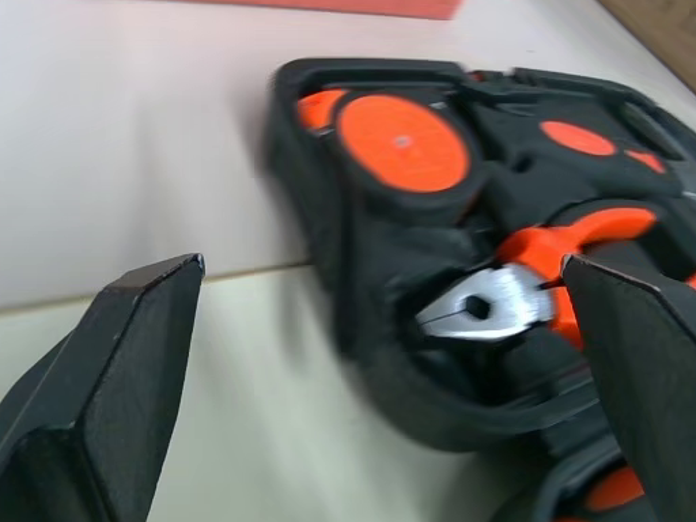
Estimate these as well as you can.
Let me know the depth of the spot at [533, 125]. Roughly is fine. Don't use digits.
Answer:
Twenty-two centimetres.
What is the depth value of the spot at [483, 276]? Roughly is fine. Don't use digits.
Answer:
Fifteen centimetres.
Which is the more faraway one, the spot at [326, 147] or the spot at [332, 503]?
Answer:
The spot at [326, 147].
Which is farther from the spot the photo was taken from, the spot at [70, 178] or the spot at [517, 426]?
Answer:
The spot at [70, 178].
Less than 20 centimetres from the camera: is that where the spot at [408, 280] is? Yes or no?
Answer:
Yes.
